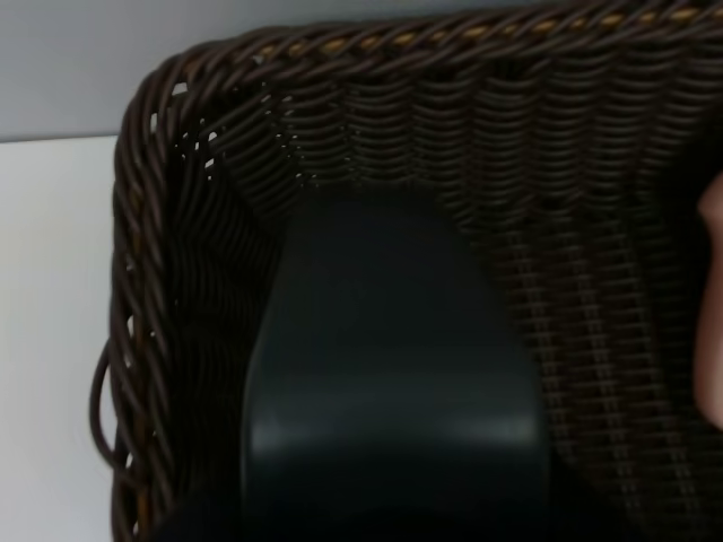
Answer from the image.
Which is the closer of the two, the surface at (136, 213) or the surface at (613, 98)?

the surface at (136, 213)

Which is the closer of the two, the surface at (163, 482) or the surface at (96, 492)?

the surface at (163, 482)

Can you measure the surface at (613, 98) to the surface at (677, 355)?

about 11.2 centimetres

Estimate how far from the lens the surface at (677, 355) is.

about 28.6 centimetres

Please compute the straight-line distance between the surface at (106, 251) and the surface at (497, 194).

about 17.6 centimetres

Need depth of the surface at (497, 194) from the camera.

about 29.3 centimetres

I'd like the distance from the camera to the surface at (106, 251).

about 31.3 centimetres

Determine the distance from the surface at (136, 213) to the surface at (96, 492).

about 13.6 centimetres

